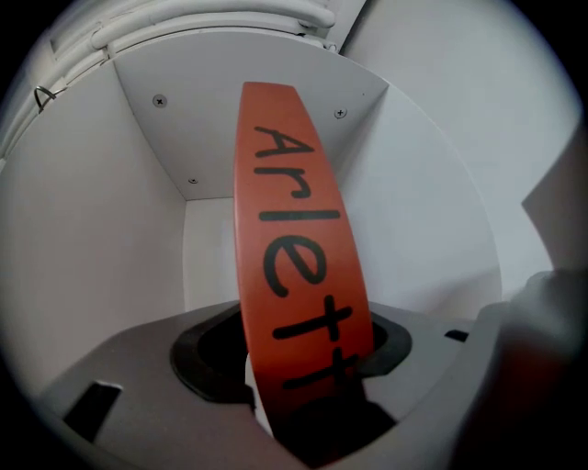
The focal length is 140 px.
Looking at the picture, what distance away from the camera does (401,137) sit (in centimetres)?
9.6

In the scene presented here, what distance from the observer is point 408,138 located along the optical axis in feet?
0.298

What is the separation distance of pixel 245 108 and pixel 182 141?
0.080m

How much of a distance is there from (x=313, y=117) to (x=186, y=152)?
147mm

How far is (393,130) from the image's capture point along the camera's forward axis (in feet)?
0.334

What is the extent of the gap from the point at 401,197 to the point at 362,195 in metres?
0.049

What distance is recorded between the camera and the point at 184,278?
18.6 cm

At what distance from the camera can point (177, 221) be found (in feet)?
0.620

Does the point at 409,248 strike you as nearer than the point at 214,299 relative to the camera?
Yes

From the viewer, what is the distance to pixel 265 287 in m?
0.061

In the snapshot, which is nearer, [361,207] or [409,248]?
[409,248]

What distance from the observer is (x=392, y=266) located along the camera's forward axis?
121mm

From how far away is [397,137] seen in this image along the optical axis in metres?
0.101

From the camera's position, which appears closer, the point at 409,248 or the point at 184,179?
the point at 409,248

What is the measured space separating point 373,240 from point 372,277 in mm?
43

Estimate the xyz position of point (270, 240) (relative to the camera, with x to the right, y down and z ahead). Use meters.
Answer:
(-0.011, 0.003, 0.067)

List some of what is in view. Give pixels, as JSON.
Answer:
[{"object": "book", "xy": [289, 239]}]

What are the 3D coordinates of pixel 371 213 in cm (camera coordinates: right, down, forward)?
(8.9, -2.3, 14.4)
